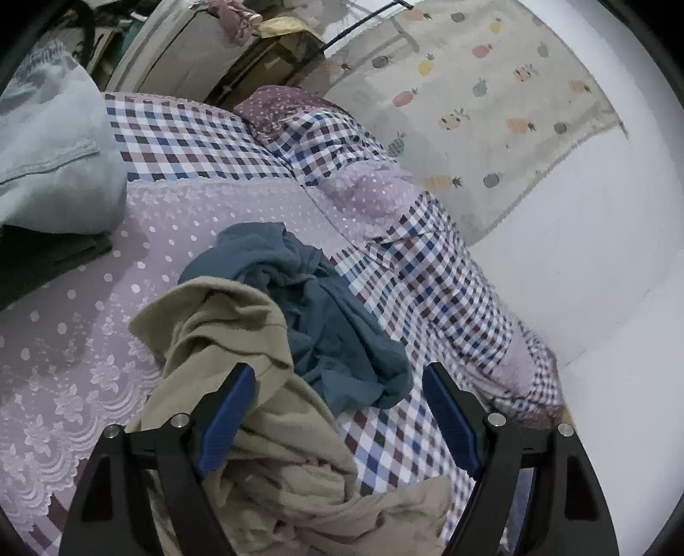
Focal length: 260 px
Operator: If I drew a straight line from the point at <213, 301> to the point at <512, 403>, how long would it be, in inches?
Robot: 46 inches
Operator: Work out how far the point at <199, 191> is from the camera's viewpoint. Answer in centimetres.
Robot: 34 centimetres
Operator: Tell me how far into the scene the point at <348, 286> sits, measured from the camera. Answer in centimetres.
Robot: 50 centimetres
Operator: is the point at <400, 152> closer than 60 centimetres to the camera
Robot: nope
